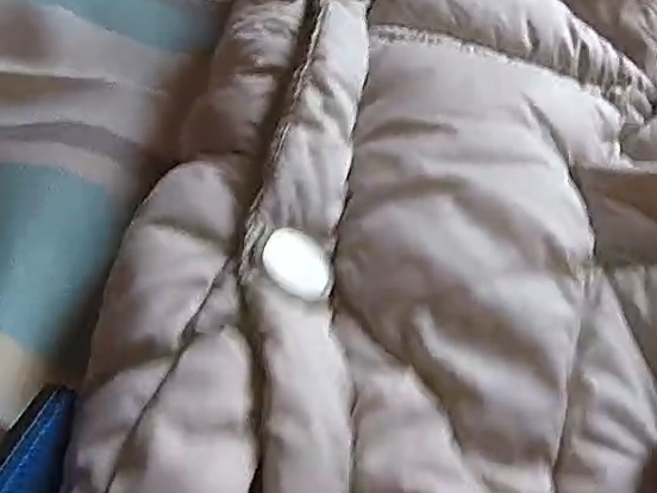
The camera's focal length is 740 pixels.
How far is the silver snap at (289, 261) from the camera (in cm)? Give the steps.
Actual size ≈ 1.3 cm
Edge pixels: (260, 246), (331, 282)
Apparent size = √((331 − 260)² + (282 − 246)²) = 80 px
Distance from the camera = focal length × actual size / apparent size = 740 × 1.3 / 80 = 12.0 cm
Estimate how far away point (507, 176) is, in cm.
14.1
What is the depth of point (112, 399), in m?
0.101
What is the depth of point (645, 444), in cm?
10.6
